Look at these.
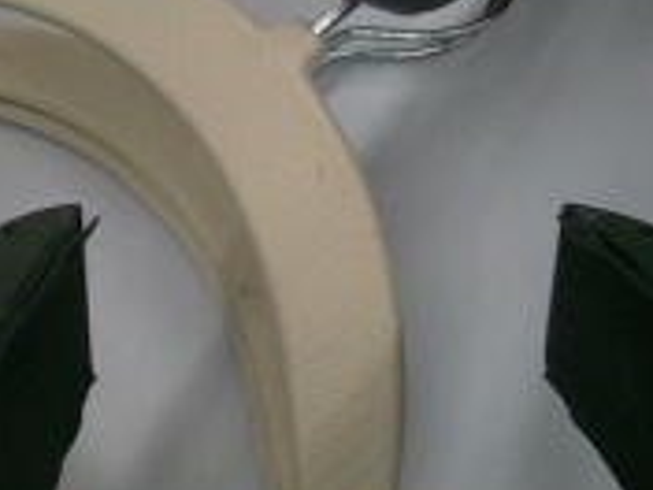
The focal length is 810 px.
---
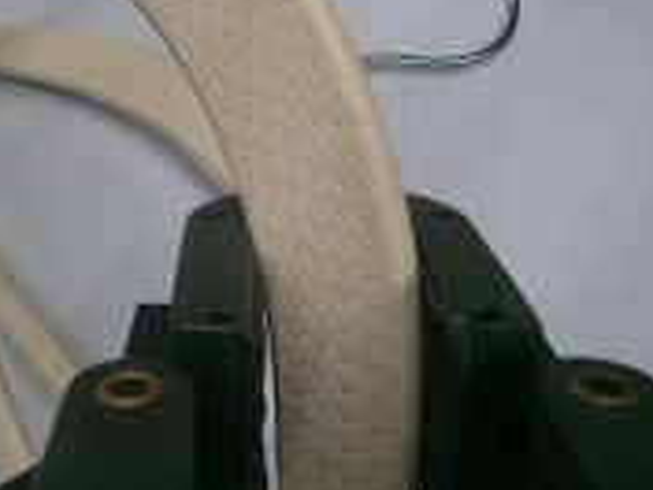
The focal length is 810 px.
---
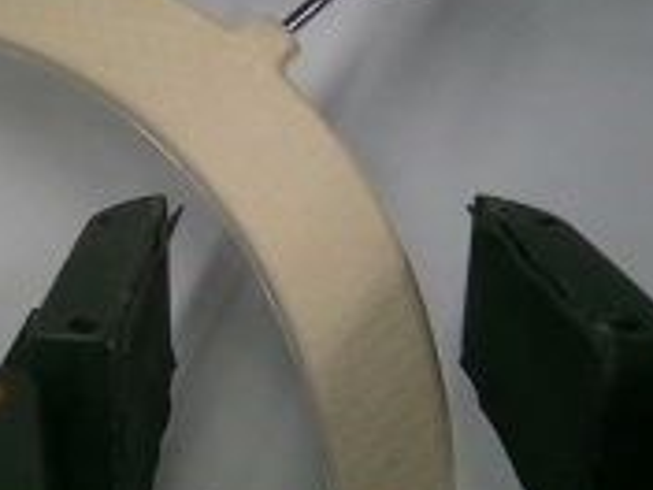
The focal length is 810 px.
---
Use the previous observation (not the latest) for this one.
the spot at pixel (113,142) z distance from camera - 17.5 centimeters
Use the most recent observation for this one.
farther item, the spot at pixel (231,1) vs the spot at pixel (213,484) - the spot at pixel (231,1)
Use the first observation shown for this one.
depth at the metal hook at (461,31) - 17.4 centimeters
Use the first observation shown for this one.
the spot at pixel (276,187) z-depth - 11.5 centimeters
